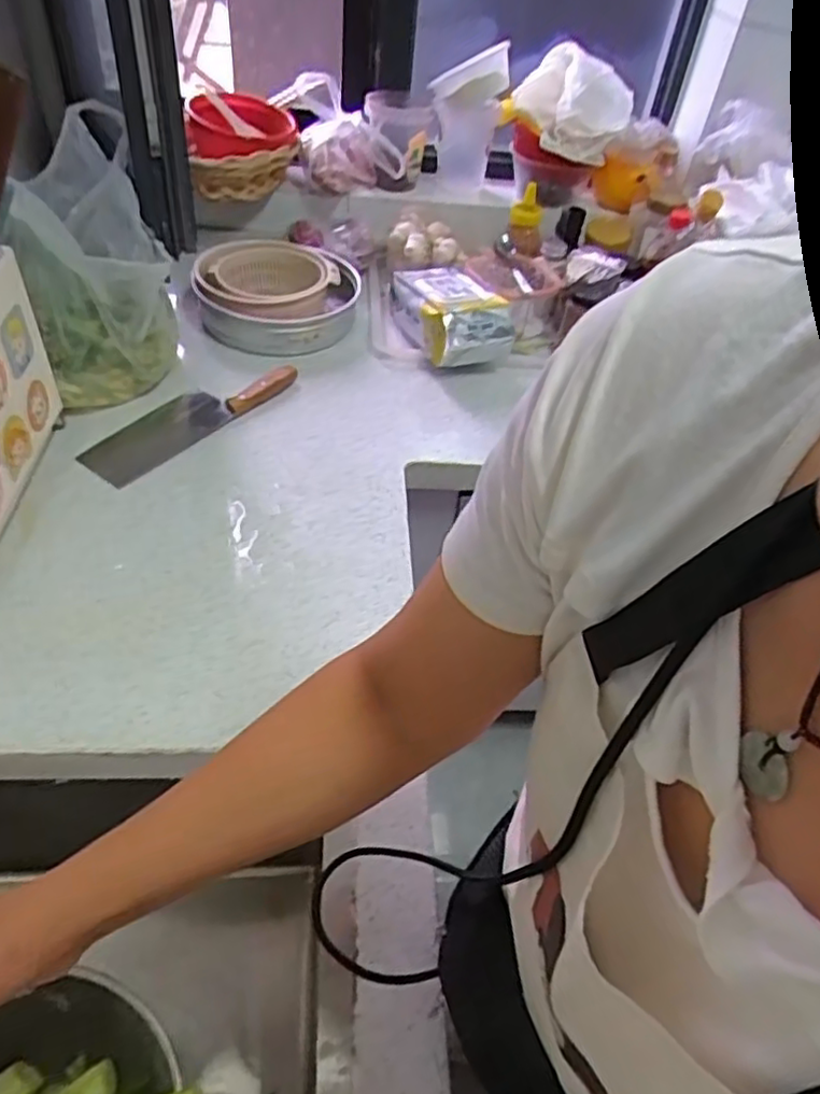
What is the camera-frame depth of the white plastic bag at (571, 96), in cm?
123.7
